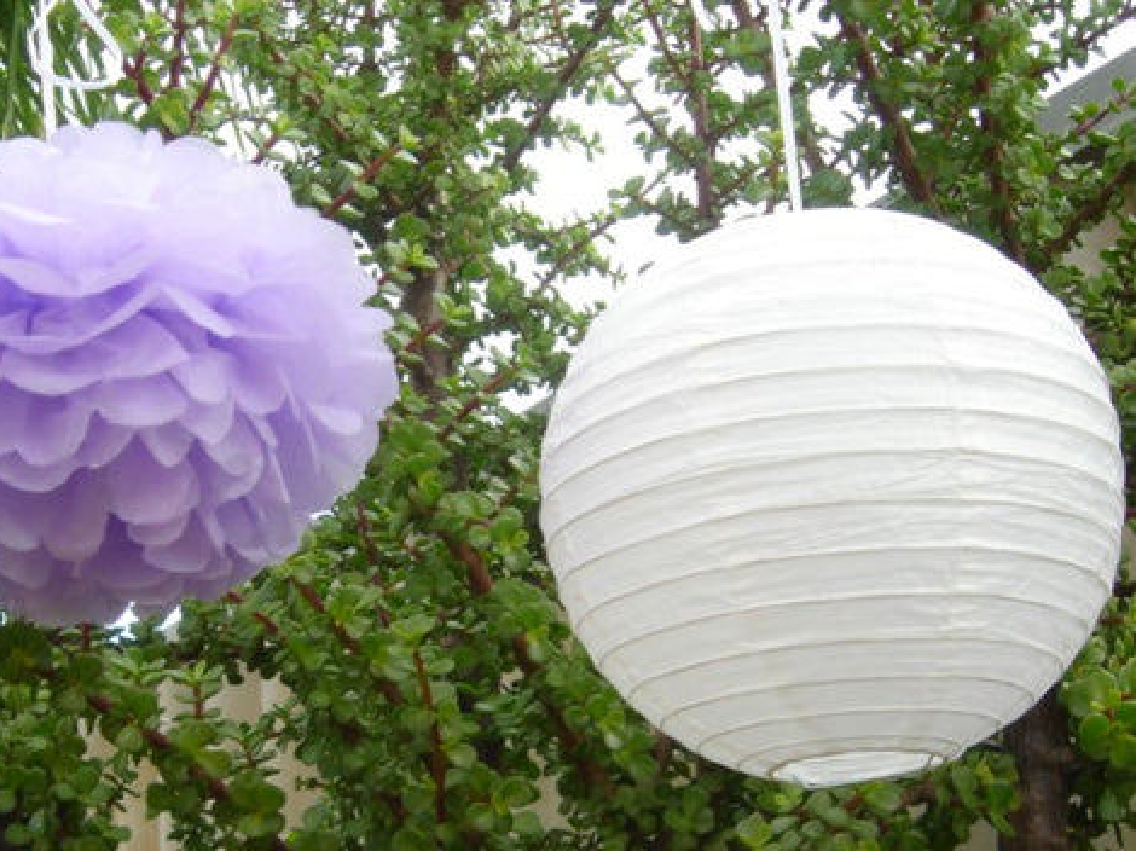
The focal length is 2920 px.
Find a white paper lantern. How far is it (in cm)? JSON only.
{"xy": [832, 491], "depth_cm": 145.5}
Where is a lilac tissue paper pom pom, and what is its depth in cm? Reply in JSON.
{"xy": [73, 371], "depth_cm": 148.5}
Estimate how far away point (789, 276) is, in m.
1.508
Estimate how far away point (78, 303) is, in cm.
149.5
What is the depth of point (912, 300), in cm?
149.0
